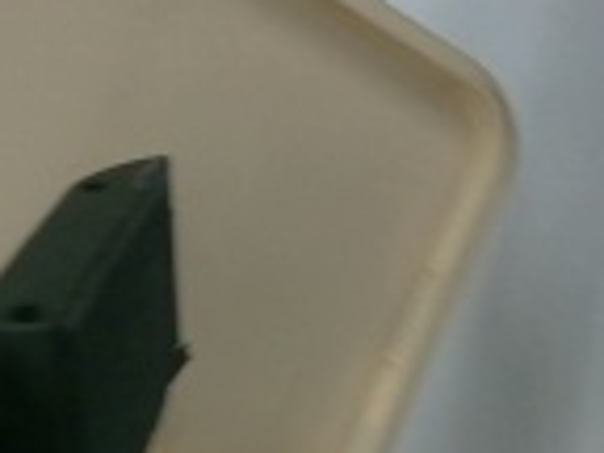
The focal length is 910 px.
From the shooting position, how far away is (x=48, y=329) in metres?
0.073

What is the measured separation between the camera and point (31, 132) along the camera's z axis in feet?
0.490

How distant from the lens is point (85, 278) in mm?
80

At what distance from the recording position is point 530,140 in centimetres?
22.3

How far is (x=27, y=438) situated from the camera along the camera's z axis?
7.4cm

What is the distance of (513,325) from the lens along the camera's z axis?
0.670ft

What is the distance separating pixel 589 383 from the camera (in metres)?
0.192

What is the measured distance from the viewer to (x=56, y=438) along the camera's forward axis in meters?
0.074

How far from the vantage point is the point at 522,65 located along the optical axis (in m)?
0.233
